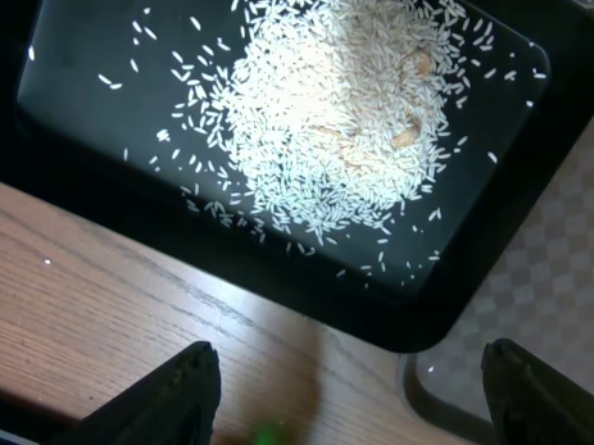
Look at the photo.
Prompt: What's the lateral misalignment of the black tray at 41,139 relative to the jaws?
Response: Left by 16.7 centimeters.

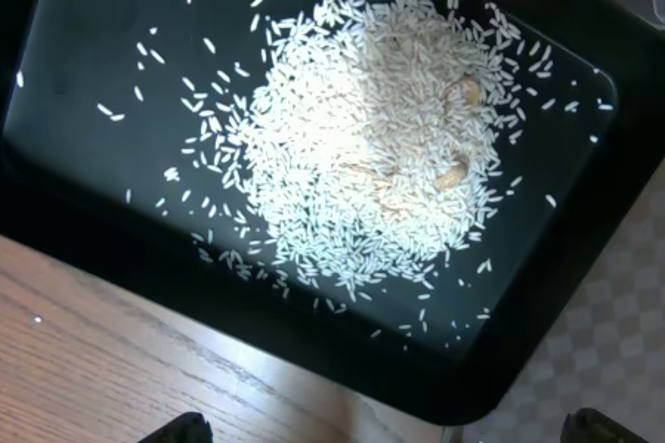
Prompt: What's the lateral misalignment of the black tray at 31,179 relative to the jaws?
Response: Left by 16.7 centimeters.

